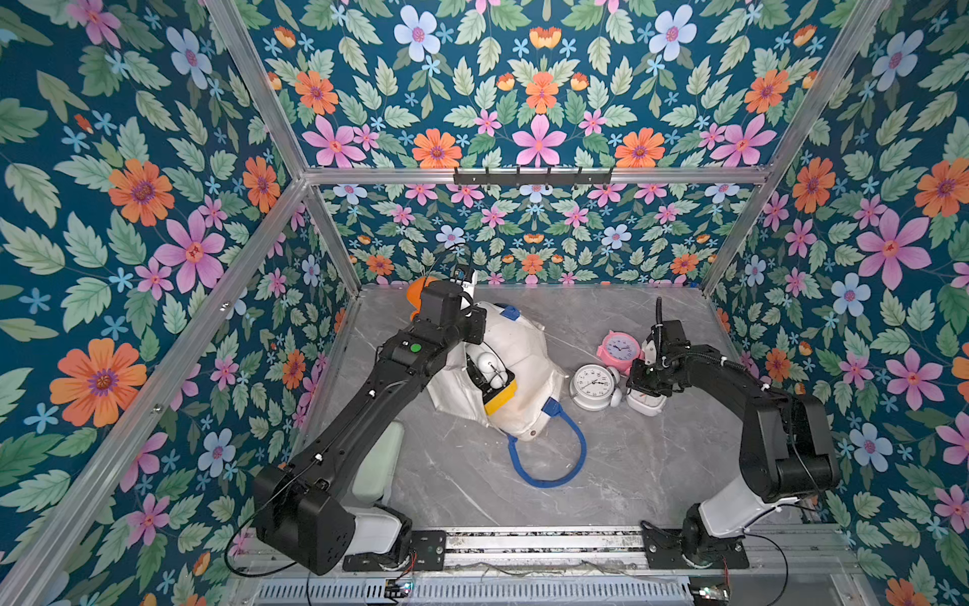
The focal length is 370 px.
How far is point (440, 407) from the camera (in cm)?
94.5
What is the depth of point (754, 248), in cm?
104.4
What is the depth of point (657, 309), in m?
0.790
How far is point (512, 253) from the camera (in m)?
1.170
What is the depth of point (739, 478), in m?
0.549
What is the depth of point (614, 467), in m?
0.865
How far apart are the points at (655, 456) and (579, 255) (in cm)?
62.3
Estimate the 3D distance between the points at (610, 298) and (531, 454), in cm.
58.1
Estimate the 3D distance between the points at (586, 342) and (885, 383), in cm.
62.9
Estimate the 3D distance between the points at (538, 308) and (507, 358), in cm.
23.0
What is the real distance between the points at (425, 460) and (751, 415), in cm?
68.8
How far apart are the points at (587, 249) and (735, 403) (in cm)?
70.4
